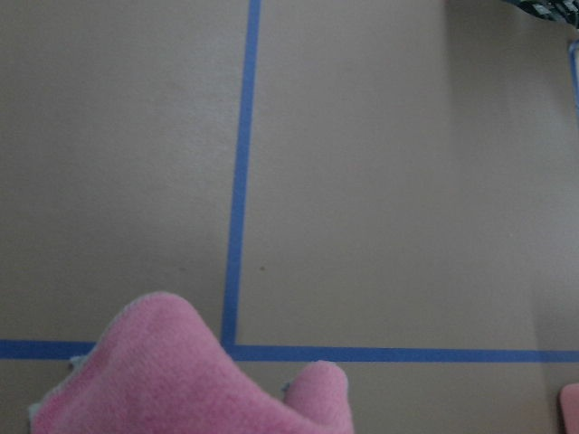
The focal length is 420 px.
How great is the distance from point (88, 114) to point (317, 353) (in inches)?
8.81

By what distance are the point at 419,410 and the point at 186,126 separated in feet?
0.877

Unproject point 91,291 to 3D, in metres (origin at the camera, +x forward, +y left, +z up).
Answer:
(0.249, 0.118, -0.045)

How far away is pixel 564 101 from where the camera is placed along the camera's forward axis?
1.580ft

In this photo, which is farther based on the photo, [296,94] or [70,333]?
[296,94]

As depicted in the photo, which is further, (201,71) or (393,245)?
(393,245)

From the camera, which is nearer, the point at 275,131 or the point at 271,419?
the point at 271,419

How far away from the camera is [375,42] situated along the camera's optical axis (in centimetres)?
39.6

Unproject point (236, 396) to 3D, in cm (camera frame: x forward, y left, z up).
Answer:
(12.7, 1.6, -5.5)

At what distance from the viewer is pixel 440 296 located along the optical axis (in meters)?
0.341

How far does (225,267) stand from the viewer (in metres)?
0.283

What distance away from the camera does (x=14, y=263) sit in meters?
0.238

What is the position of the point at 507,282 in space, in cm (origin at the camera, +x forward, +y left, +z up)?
(37.2, -19.3, -6.0)

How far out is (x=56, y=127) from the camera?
10.54 inches

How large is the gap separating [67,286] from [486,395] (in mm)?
315

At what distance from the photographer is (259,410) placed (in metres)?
0.124

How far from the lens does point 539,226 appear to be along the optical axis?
0.408 metres

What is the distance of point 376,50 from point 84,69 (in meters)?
0.253

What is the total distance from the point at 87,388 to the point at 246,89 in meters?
0.242

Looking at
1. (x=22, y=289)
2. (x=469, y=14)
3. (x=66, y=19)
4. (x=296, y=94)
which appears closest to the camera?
(x=22, y=289)

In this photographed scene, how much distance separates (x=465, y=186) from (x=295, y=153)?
169 mm

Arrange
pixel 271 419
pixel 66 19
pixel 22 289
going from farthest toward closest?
pixel 66 19 > pixel 22 289 > pixel 271 419

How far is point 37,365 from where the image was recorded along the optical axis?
22.8 centimetres
